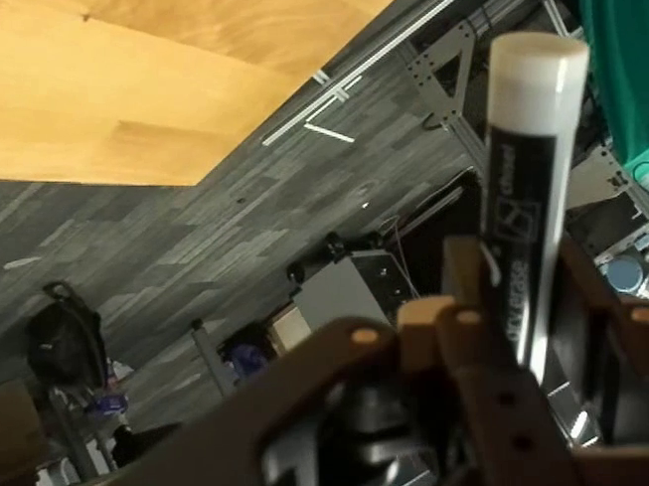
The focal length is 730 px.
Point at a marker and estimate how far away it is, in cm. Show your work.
Location: (537, 81)
Edges: (484, 200), (564, 209)
Size in the image = √((564 - 484)² + (209 - 200)²) = 81 px
Actual size ≈ 1.6 cm
Distance from the camera = focal length × actual size / size in the image = 730 × 1.6 / 81 = 14.4 cm
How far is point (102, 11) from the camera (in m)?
0.396
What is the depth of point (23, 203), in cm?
199.0
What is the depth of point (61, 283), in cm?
254.3
